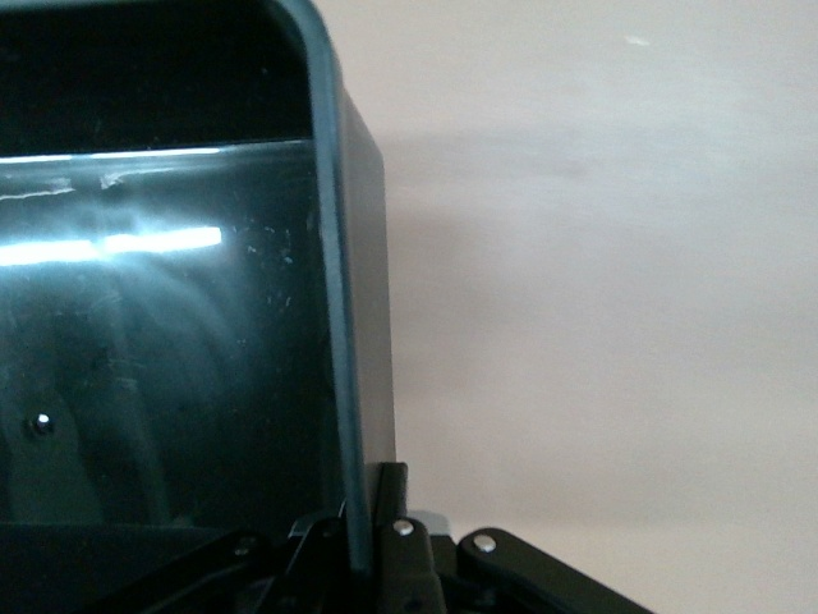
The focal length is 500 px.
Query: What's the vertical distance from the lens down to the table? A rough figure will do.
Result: Approx. 32cm.
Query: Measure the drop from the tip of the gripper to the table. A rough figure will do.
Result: Approx. 17cm.
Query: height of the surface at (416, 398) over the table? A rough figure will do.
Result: Approx. 0cm.
